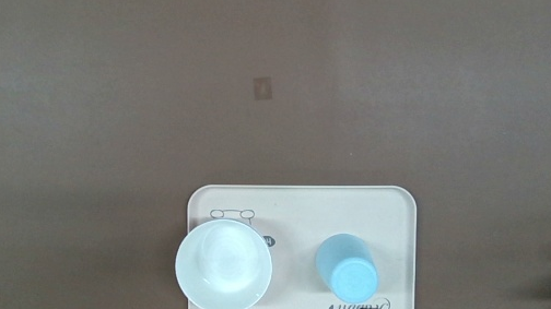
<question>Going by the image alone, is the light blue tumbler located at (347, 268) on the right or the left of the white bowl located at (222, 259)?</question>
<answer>right</answer>
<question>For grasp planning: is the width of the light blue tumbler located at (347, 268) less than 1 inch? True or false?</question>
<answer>false</answer>
